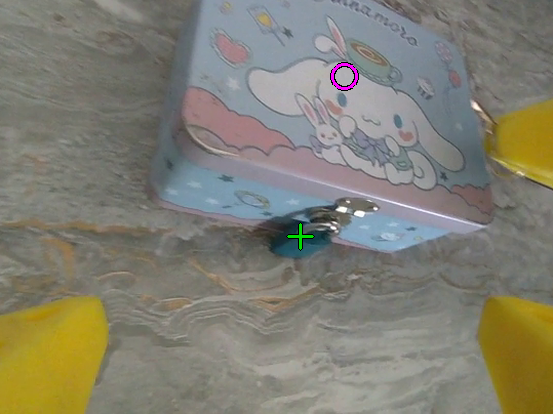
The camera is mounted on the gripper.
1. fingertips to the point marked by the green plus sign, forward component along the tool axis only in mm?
97 mm
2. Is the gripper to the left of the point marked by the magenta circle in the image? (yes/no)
Yes
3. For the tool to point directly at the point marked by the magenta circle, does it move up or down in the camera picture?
Up
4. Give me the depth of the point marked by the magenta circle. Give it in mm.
190 mm
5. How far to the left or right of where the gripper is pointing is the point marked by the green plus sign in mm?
Right: 7 mm
